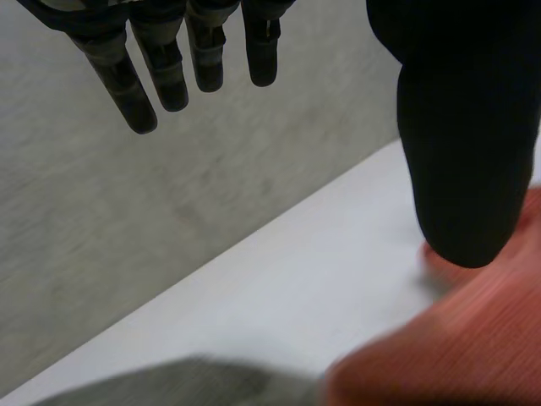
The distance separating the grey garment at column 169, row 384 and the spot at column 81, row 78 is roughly 47.9cm.
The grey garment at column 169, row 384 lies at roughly 34.0cm from the camera.
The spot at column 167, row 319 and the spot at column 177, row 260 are 14.9cm apart.
